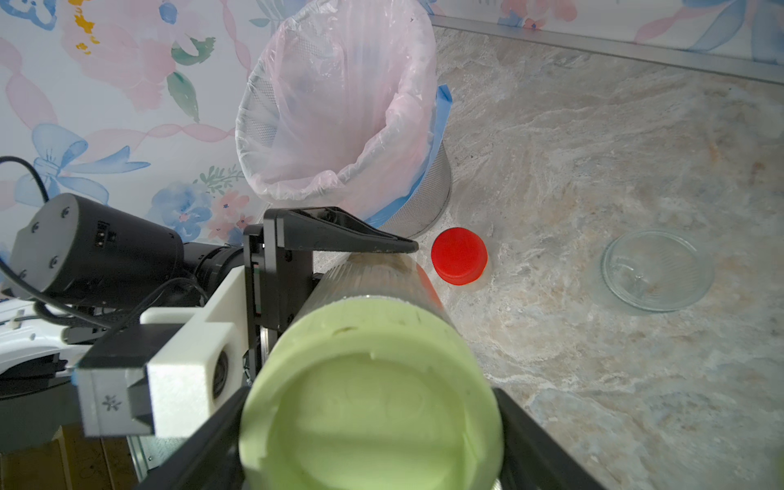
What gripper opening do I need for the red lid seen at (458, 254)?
0.071 metres
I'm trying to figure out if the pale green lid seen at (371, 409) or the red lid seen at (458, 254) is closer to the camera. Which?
the pale green lid
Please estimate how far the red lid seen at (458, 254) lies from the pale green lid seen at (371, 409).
0.300 metres
